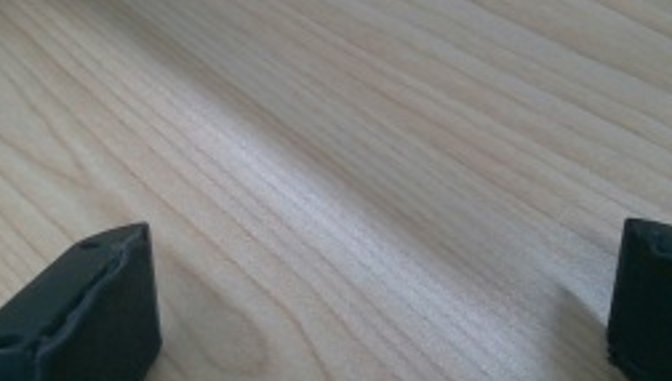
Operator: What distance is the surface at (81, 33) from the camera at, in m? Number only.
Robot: 0.138
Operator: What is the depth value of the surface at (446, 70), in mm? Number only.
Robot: 133
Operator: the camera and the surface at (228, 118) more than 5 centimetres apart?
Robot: yes
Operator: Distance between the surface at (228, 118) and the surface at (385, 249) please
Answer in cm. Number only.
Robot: 4.5
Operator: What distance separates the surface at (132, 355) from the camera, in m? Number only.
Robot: 0.078
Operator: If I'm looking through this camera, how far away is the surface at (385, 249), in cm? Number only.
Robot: 10.9
